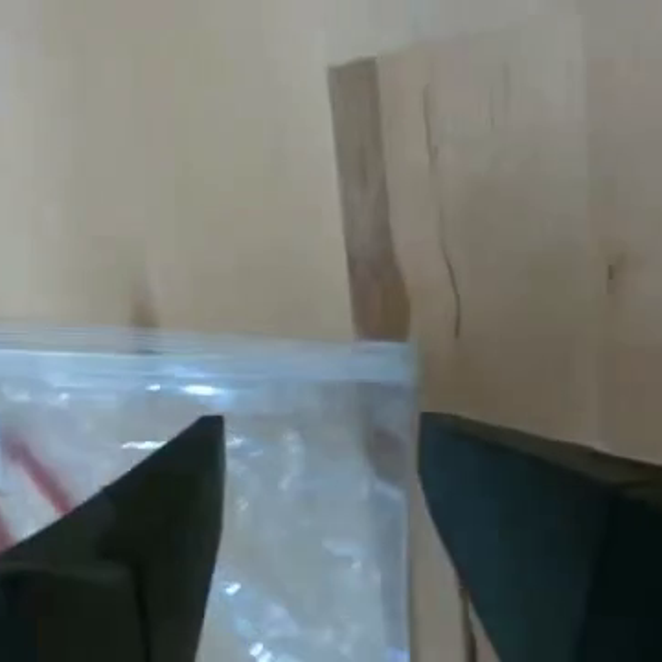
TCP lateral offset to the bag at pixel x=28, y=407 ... 2.9 inches to the left.
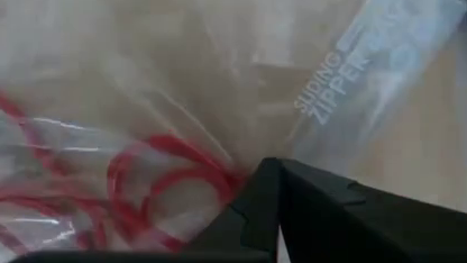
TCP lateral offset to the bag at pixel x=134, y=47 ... 1.6 inches to the left.
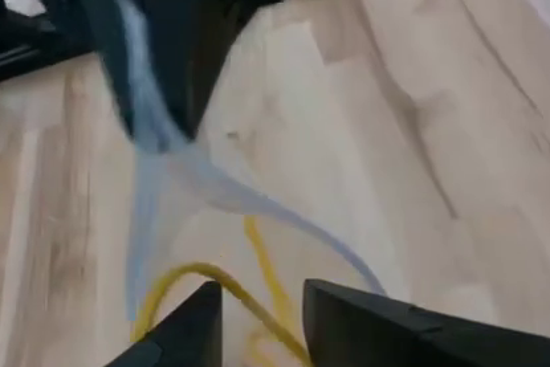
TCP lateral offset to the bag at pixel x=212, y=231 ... 0.7 inches to the left.
